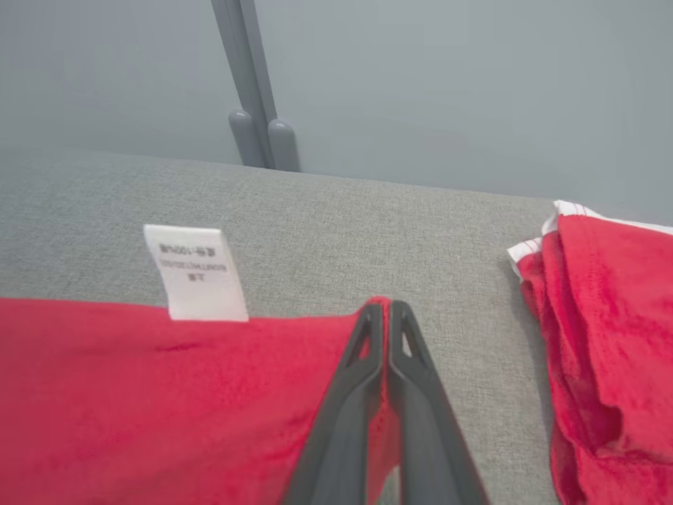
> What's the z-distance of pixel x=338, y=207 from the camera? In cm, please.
That's 26.5 cm.
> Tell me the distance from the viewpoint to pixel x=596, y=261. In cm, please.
Estimated at 16.2 cm.
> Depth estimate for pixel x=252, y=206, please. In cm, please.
That's 26.8 cm.
